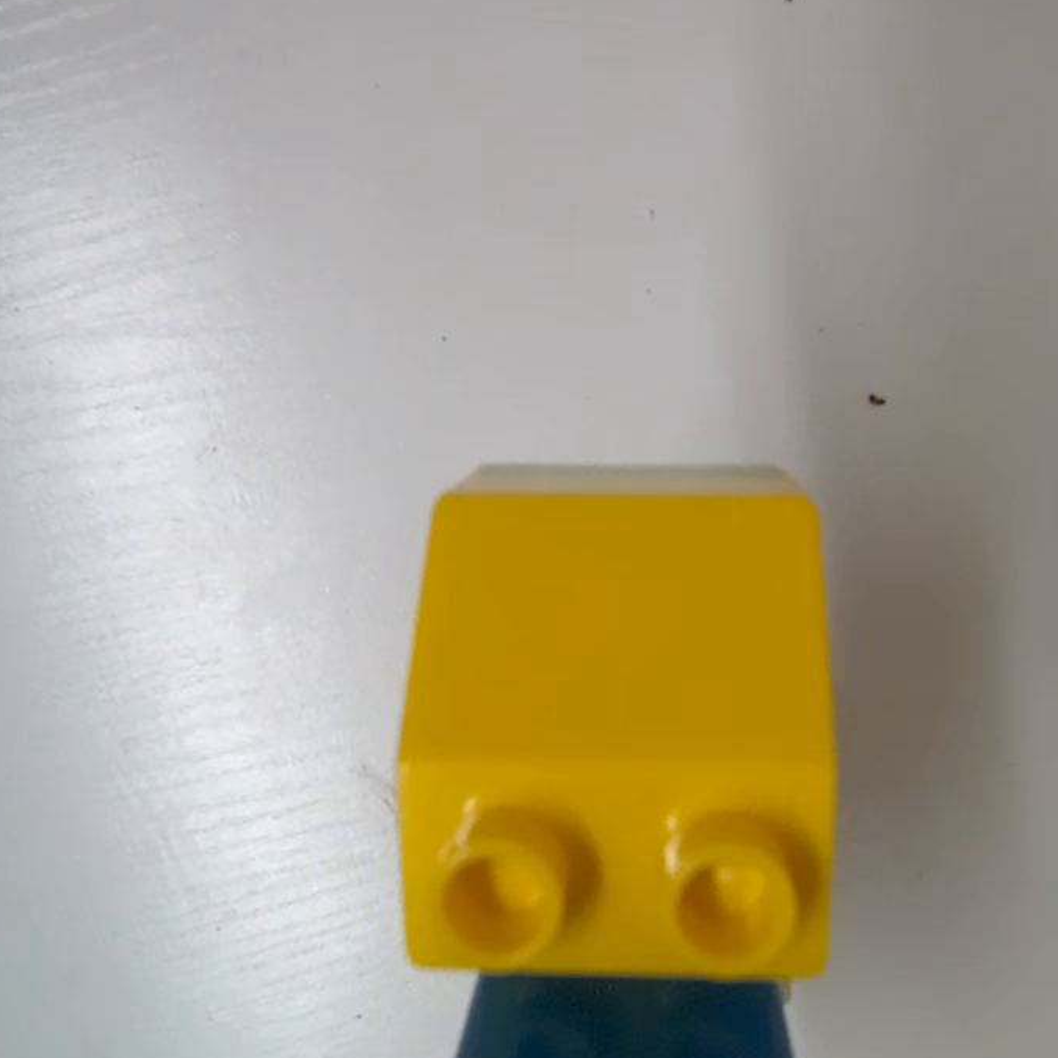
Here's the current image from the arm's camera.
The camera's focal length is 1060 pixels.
true width of the yellow brick: 3 cm.
